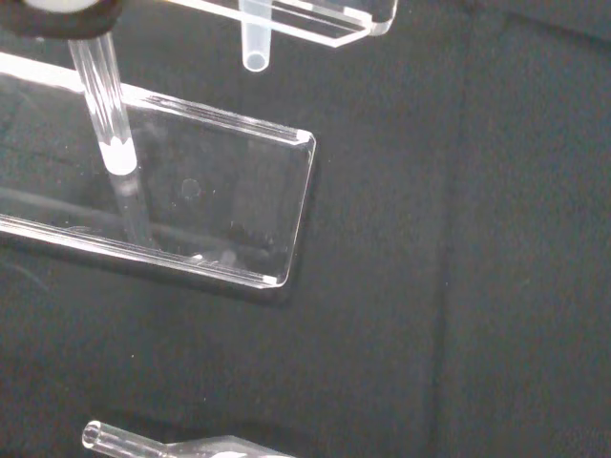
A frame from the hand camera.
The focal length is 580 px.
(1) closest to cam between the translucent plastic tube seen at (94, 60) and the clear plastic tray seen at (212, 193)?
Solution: The translucent plastic tube.
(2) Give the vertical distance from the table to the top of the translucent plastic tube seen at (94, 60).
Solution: Around 106 mm.
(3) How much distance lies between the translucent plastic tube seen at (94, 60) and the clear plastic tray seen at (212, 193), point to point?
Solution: Around 107 mm.
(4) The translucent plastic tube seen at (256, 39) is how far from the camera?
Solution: Around 202 mm.
